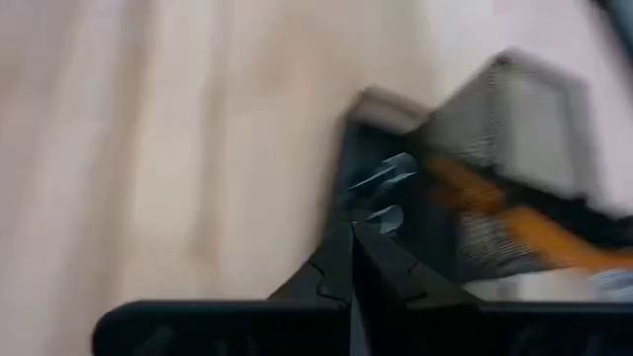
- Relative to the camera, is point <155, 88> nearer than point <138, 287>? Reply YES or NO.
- NO
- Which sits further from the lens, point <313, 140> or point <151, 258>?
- point <313, 140>
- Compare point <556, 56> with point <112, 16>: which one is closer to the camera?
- point <112, 16>
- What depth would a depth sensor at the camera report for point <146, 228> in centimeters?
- 17.6 centimetres
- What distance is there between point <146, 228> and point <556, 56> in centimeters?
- 45.6 centimetres
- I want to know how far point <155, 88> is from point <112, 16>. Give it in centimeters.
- 6.3 centimetres
